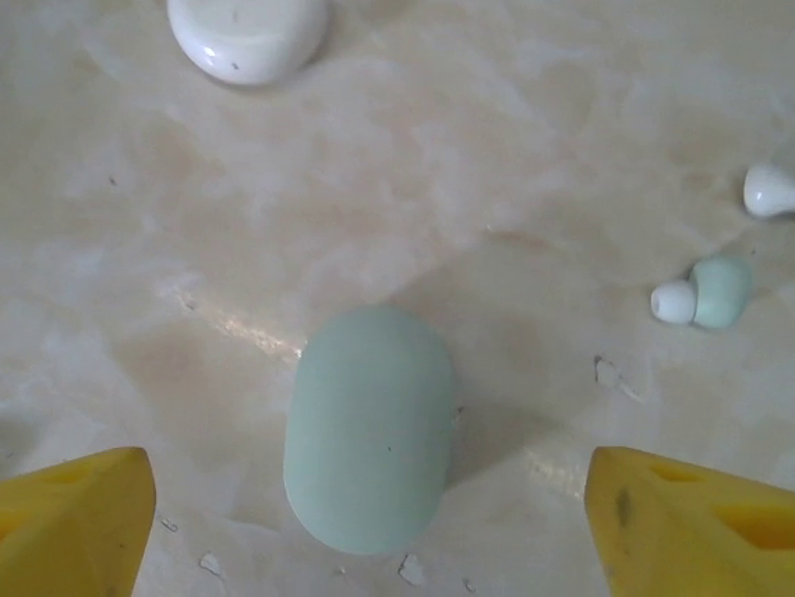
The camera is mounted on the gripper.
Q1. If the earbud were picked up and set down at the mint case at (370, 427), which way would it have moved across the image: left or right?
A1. Left.

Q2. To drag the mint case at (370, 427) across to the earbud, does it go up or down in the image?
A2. Up.

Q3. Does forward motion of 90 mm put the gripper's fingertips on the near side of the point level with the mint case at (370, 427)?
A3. No.

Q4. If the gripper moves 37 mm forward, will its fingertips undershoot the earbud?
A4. Yes.

